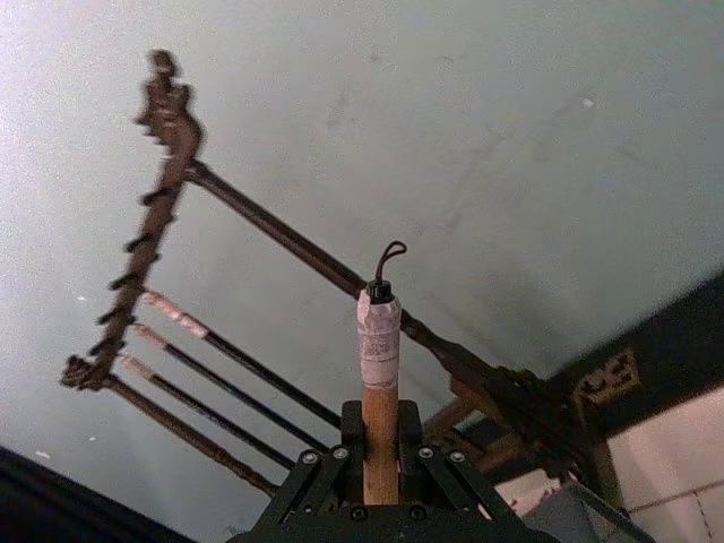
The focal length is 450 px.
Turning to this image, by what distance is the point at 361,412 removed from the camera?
160 millimetres

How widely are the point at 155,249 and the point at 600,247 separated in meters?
0.32

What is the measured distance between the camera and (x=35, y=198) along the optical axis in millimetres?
466

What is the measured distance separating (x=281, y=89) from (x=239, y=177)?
0.09 metres

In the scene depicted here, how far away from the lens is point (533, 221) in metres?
0.34

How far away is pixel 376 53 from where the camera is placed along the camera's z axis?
0.30 m

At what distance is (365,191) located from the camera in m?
0.36

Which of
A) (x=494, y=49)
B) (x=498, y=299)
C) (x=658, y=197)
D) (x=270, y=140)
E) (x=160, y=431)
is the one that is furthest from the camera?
(x=160, y=431)

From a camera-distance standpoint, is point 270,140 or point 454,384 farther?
point 270,140

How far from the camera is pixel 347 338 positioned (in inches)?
18.10

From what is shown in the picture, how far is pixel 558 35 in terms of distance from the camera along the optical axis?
266 millimetres

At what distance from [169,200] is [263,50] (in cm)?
13.2

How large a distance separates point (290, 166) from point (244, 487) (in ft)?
1.88

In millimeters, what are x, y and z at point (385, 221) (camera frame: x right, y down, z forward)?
(21, -42, 370)

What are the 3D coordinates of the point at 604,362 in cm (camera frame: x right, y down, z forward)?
(20.0, 7.4, 36.0)

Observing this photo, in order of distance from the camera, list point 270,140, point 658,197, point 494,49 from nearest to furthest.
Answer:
1. point 494,49
2. point 658,197
3. point 270,140

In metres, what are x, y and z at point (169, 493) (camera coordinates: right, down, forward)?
(-0.350, 0.408, 0.812)

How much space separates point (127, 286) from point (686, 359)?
1.268 ft

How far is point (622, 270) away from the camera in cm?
33.8

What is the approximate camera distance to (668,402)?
0.28 m

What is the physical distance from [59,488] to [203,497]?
34.0 centimetres

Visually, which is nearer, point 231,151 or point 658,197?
point 658,197

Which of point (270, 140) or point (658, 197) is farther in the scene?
point (270, 140)
